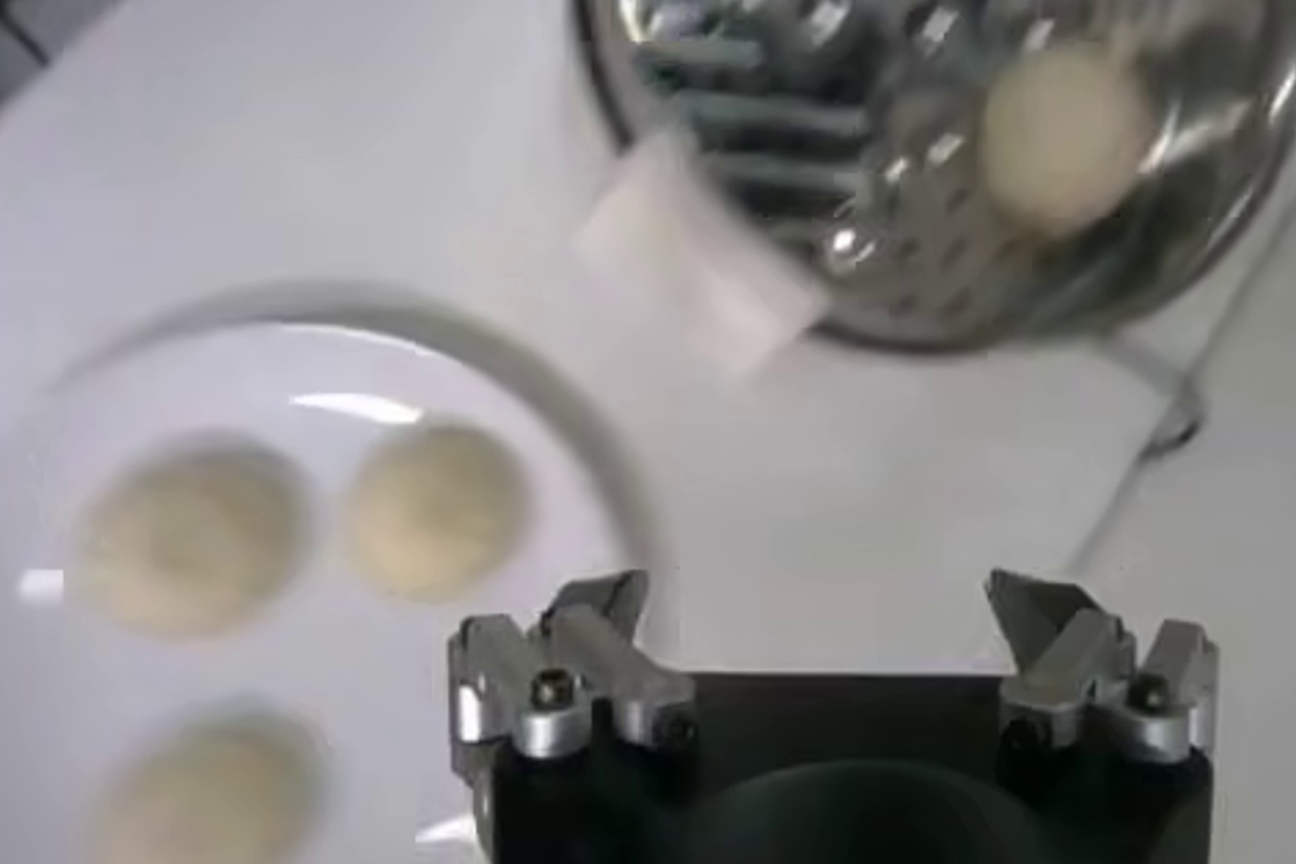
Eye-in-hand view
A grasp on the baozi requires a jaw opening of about 6.9 centimetres.
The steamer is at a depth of 36.8 centimetres.
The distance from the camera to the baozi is 37.2 centimetres.
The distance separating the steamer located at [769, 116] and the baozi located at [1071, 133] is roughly 12.4 centimetres.
